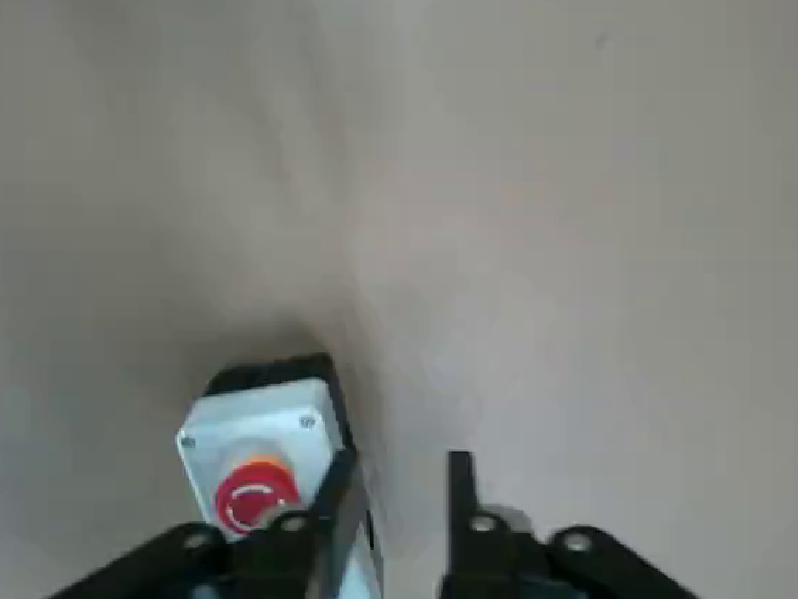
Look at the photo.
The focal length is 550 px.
**Question:** Check whether the large red button at pixel column 252, row 499 sits less than 300 millimetres away from the jaw tips.
**Answer:** yep

